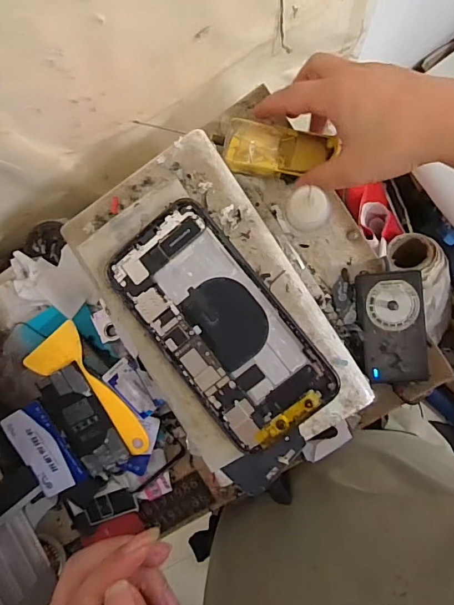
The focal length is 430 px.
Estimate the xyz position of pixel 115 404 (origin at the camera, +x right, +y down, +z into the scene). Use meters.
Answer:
(-0.100, 0.091, 0.385)

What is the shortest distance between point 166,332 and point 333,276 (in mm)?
179

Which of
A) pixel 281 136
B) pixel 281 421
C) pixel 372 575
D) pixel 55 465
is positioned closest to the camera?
pixel 281 421

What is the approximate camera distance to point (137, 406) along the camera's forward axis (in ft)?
1.261

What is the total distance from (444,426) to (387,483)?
1.144 meters

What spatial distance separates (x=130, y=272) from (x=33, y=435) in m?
0.221

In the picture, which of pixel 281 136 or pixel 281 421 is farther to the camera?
pixel 281 136

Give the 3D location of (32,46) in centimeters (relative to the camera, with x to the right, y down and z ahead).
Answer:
(-13.2, -17.3, 29.2)

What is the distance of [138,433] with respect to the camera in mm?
388

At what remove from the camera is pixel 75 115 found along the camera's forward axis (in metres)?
0.379

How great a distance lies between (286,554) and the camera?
35.8 cm

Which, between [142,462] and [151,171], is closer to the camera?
[151,171]

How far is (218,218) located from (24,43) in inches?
6.79

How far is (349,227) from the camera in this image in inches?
14.85

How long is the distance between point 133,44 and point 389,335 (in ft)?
1.008

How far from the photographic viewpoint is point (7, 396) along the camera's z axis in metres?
0.402

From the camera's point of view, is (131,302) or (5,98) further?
(5,98)

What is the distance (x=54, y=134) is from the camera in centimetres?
38.6

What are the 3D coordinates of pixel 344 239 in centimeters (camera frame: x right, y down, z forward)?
(10.3, -5.5, 37.9)

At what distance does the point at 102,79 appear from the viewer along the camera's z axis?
35.7 cm

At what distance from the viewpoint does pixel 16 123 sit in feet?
1.134

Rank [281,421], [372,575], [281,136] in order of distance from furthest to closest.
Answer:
[281,136] → [372,575] → [281,421]

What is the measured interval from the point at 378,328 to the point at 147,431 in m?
0.220
